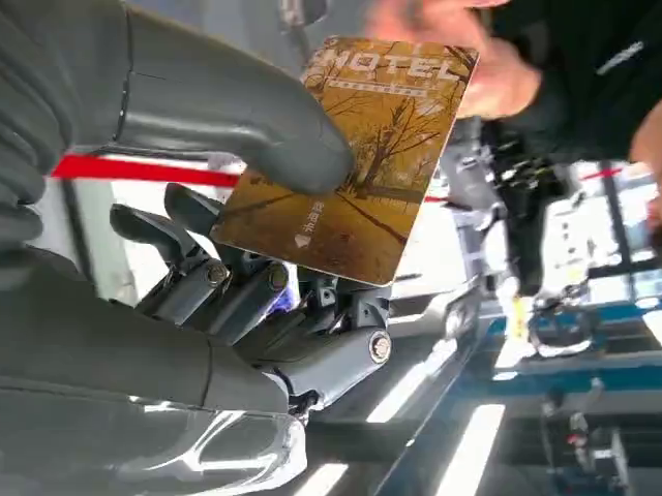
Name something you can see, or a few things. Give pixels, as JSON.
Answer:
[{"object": "yellow-brown hotel card", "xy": [361, 155]}]

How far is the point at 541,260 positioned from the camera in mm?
1741

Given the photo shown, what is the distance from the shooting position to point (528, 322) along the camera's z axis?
1.885 m

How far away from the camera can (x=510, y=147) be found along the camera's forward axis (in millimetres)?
1839

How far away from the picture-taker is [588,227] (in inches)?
72.65

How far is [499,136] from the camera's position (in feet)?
6.043
